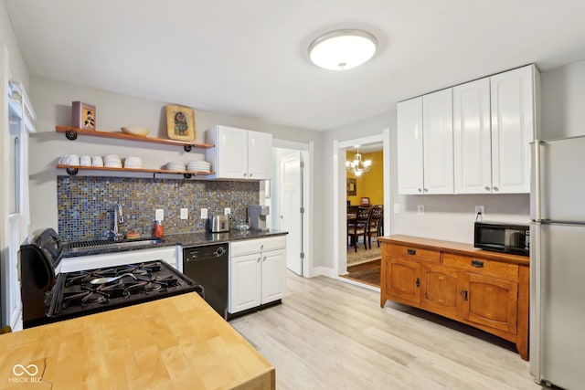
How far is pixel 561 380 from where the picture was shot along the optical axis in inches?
72.5

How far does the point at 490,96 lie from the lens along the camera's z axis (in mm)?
2518

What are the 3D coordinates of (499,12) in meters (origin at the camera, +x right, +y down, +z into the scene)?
(1.22, -1.08, 1.65)

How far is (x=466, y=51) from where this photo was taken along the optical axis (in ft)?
6.88

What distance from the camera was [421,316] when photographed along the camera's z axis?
2979 mm

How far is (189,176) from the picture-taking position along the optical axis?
10.6 feet

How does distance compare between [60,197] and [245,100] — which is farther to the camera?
[245,100]

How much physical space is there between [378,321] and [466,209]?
1482mm

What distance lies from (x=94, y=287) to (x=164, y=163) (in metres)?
2.07

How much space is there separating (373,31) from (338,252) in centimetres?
324

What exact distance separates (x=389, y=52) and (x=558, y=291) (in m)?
2.01

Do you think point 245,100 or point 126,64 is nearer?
point 126,64

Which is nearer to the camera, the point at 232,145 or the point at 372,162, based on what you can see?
the point at 232,145

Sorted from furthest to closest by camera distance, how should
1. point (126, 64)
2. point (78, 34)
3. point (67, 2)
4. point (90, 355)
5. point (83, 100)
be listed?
point (83, 100), point (126, 64), point (78, 34), point (67, 2), point (90, 355)

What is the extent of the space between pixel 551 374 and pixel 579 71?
92.4 inches

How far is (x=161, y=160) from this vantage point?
3111 millimetres

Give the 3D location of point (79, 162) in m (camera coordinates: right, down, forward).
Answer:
(-1.88, -0.29, 2.47)

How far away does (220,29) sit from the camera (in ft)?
5.98

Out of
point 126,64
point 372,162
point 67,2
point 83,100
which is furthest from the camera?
point 372,162

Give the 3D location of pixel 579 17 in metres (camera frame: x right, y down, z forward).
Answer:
(1.76, -1.09, 1.72)

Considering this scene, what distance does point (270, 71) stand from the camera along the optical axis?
2428mm

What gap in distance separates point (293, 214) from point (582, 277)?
342 centimetres

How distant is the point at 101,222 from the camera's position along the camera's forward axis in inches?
106
